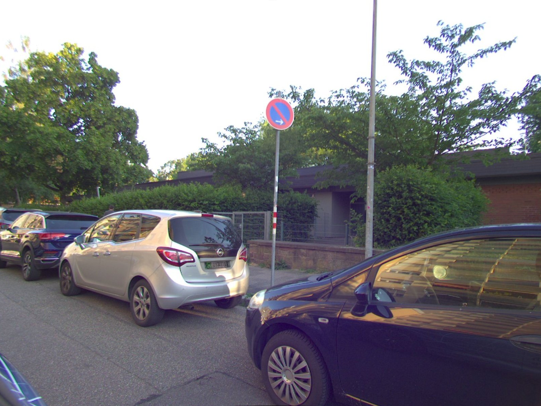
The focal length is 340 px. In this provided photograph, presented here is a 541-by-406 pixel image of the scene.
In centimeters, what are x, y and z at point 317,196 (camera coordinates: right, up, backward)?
(289, 38, -2073)

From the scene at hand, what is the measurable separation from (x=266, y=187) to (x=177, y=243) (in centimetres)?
1172

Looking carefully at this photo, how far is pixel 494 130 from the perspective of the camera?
32.7ft

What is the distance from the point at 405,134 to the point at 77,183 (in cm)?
2429

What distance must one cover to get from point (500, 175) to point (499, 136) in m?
5.93

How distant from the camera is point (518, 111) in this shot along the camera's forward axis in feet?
28.3

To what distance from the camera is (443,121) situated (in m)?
9.04

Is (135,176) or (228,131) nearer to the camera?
(228,131)

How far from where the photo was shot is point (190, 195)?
12.5m

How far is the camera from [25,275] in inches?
295

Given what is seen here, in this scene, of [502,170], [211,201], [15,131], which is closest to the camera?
[211,201]

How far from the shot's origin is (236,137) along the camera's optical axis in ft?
53.8

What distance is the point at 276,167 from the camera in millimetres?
14277

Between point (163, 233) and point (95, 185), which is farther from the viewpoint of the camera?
point (95, 185)

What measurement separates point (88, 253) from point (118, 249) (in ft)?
3.49

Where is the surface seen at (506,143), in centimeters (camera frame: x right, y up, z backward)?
(702, 171, -993)

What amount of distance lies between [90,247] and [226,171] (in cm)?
1049

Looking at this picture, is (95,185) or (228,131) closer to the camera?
(228,131)

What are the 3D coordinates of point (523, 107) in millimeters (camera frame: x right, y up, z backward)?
(6967, 2559, -9206)

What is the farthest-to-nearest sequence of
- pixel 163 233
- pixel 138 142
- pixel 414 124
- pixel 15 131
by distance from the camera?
pixel 138 142 → pixel 15 131 → pixel 414 124 → pixel 163 233

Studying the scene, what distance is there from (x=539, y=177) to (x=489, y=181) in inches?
70.4

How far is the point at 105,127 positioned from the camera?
25.5 m

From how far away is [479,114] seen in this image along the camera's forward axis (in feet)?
31.0
